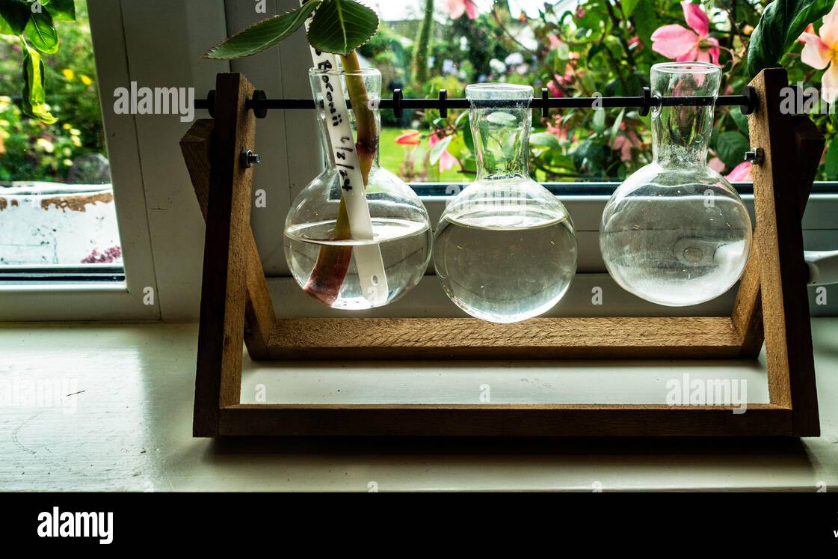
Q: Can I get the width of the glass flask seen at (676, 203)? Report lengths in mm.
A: 61 millimetres, roughly.
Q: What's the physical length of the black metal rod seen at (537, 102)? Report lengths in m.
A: close to 0.274 metres
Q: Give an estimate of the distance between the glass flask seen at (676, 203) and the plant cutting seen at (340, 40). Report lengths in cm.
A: Close to 16.5 centimetres.
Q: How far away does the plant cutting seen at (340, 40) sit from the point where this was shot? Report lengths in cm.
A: I'd say 40.3 centimetres.
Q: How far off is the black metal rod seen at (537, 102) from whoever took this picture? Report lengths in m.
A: Its depth is about 0.465 metres.
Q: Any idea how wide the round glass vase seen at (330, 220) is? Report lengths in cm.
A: Looks like 6.3 centimetres.
